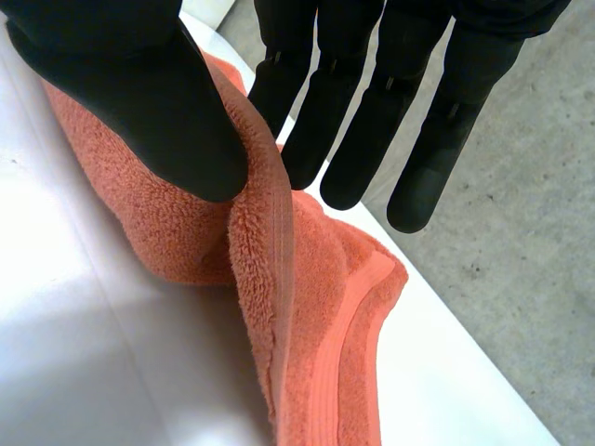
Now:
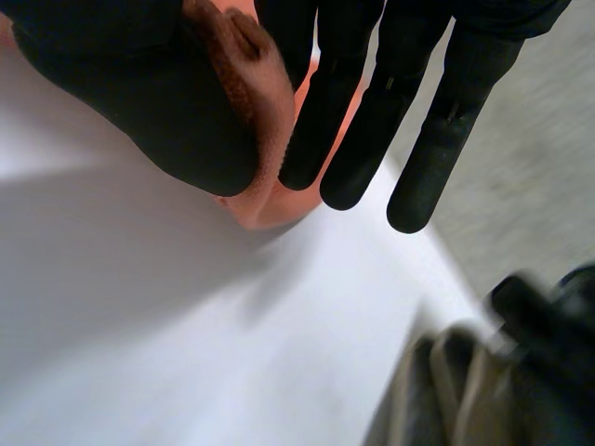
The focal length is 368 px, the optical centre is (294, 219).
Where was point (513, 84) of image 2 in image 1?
[578, 286]
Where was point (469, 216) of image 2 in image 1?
[568, 409]
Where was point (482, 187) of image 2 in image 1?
[574, 380]
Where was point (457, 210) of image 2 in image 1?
[554, 403]
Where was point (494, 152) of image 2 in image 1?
[577, 346]
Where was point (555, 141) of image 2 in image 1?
out of view
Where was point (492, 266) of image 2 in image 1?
out of view
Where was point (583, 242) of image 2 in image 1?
out of view
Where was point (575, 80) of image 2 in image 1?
out of view
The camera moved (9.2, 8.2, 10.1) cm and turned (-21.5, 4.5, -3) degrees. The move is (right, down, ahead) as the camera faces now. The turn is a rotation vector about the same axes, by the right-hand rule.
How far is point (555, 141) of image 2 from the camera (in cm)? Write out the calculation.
In image 1: out of view, so can't triangulate
Depth by eye ≈ 44.5 cm
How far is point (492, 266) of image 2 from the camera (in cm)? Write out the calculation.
In image 1: out of view, so can't triangulate
Depth by eye ≈ 51.9 cm
